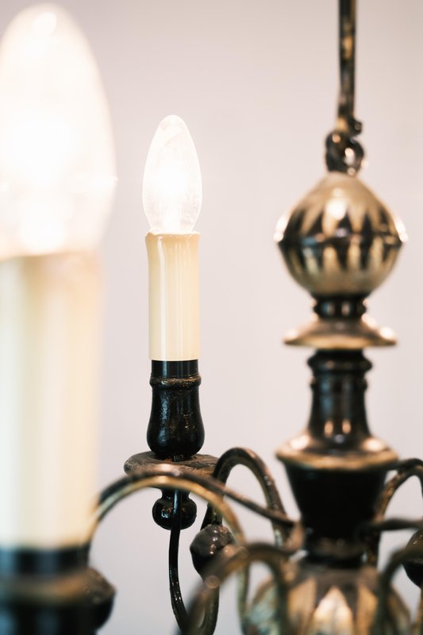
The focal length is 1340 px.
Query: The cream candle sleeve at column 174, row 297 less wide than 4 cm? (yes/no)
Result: yes
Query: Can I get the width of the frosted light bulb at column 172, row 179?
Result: 3.7 cm
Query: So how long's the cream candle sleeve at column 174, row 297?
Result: 7.6 cm
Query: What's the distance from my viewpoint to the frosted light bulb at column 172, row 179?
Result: 85.9 cm
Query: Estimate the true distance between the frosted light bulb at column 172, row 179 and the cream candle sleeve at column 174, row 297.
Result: 9.3 cm
